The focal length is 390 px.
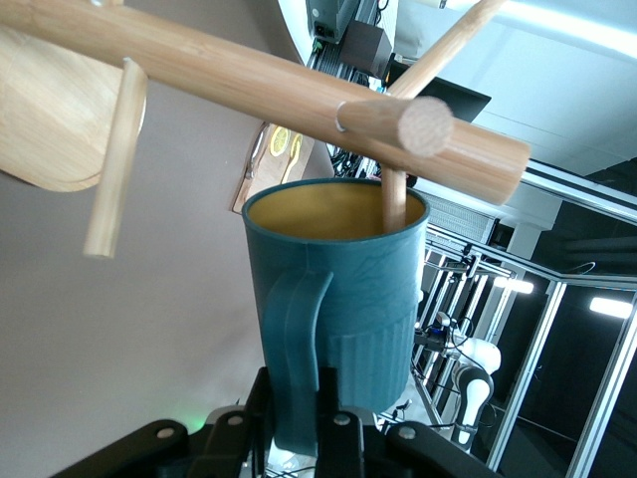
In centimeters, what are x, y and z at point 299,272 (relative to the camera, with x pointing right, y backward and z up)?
(-0.8, -13.4, -1.0)

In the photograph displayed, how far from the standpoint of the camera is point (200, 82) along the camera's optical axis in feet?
0.490

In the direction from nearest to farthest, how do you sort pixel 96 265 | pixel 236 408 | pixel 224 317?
1. pixel 236 408
2. pixel 96 265
3. pixel 224 317

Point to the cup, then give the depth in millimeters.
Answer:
(358, 289), 138 millimeters

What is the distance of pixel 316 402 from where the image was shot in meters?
0.132

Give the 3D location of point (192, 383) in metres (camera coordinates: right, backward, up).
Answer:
(-0.277, -0.826, -0.302)

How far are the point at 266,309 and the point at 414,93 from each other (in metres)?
0.106

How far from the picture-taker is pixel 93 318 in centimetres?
41.2

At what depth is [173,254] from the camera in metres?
0.531

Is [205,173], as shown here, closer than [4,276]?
No

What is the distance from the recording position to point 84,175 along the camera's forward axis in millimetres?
319

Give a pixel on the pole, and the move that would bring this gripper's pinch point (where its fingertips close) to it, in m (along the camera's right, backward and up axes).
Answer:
(249, 85), offset (-0.017, 0.019, 0.122)

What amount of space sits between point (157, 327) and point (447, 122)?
549 millimetres

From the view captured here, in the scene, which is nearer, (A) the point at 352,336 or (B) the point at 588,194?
(A) the point at 352,336

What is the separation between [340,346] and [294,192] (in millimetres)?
73

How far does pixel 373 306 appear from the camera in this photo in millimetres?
143

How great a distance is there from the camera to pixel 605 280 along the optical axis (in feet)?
5.008

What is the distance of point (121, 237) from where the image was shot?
1.343 feet

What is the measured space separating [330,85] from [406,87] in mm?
34
